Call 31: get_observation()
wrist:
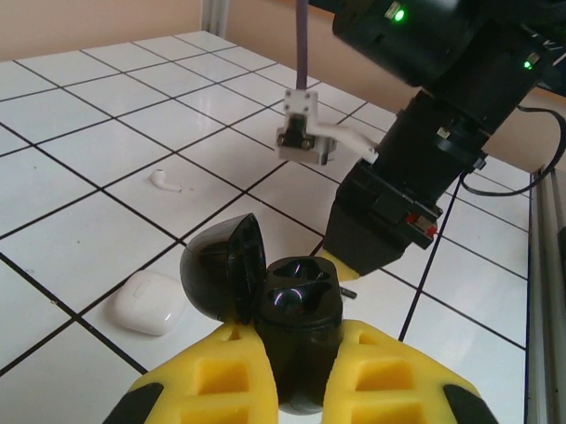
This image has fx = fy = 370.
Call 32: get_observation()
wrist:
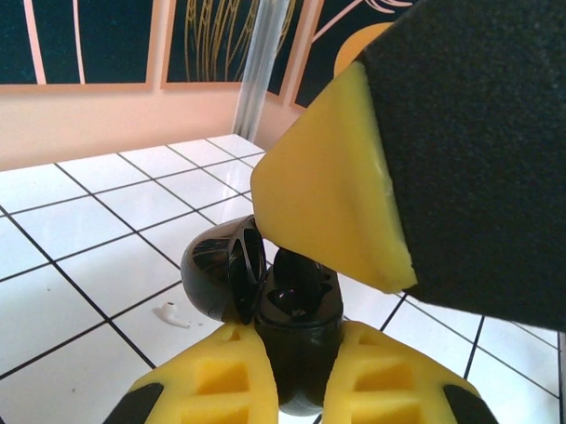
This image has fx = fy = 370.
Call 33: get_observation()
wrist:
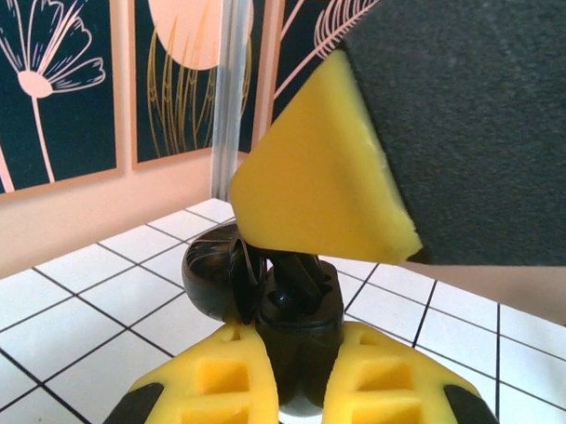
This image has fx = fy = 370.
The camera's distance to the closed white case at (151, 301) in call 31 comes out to 256 millimeters.
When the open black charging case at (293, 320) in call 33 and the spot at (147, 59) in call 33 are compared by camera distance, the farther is the spot at (147, 59) in call 33.
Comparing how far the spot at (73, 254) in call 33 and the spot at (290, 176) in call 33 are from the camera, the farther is the spot at (73, 254) in call 33.
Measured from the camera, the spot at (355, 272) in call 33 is 625 millimeters away.
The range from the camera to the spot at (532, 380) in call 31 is 289 millimeters.
